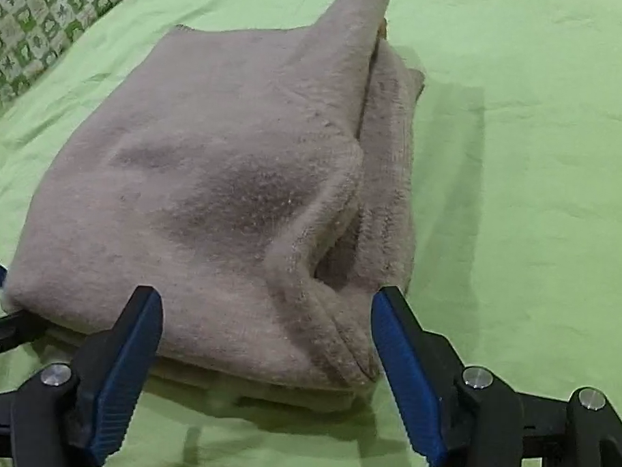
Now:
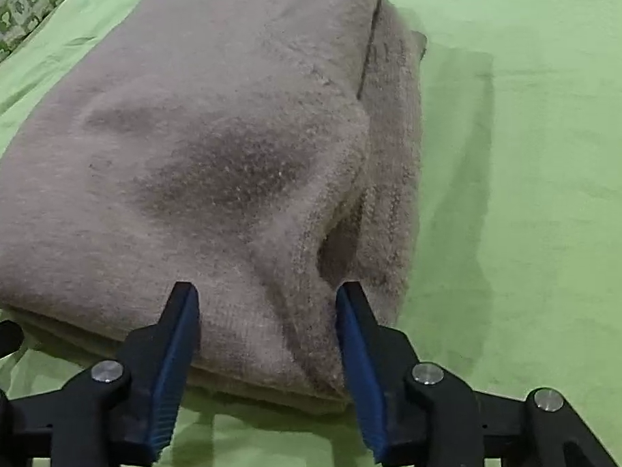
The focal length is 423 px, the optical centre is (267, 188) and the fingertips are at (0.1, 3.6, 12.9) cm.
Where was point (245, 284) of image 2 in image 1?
[257, 297]
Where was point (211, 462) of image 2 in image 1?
[228, 459]
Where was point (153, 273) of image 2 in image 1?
[177, 291]
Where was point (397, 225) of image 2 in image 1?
[390, 240]
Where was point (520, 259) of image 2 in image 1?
[504, 274]
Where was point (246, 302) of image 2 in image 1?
[257, 312]
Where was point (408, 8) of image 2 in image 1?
[405, 46]
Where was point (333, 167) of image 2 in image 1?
[329, 191]
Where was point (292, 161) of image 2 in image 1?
[300, 190]
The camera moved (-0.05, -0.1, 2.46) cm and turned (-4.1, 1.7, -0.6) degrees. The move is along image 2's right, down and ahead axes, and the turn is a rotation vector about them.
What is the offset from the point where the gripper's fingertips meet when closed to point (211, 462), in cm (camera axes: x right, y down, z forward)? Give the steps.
Same point in image 1: (228, 459)
Lens distortion: noticeable, but triangulation still works here
With the camera's turn undone = (228, 459) rotated by (4.1, -1.7, 0.6) degrees = (215, 418)
Parallax in y = 418 - 462 = -44 px
Pixels from centre = 418 - 188 = 230 px
Depth = (focal length * move down - pixels from centre * move ahead) / parallax = (423 * (-0.1) - 230 * 2.46) / (-44) = (-42.3 - 565.8) / (-44) = -608.1 / (-44) = 13.8 cm
Right of the camera ≈ -2.2 cm
Down from the camera ≈ 10.7 cm
From the fingertips = (right, down, depth) - fingertips = (-2.2, 10.7, 13.8) - (0.1, 3.6, 12.9) = (-2.3, 7.1, 0.9) cm
Would closing now pinch that exact spot? no
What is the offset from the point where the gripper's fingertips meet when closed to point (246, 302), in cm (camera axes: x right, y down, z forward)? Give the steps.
Same point in image 1: (257, 312)
Lens distortion: small
With the camera's turn undone = (257, 312) rotated by (4.1, -1.7, 0.6) degrees = (244, 280)
Parallax in y = 280 - 302 = -22 px
Pixels from centre = 280 - 188 = 92 px
Depth = (focal length * move down - pixels from centre * move ahead) / parallax = (423 * (-0.1) - 92 * 2.46) / (-22) = (-42.3 - 226.32) / (-22) = -268.62 / (-22) = 12.2 cm
Right of the camera = (x - centre x) * depth / focal length = (246 - 267) * 12.2 / 423 = -0.6 cm
Down from the camera = (y - centre y) * depth / focal length = (302 - 188) * 12.2 / 423 = 3.3 cm
From the fingertips = (right, down, depth) - fingertips = (-0.6, 3.3, 12.2) - (0.1, 3.6, 12.9) = (-0.7, -0.3, -0.7) cm
Would closing now pinch that exact spot? yes
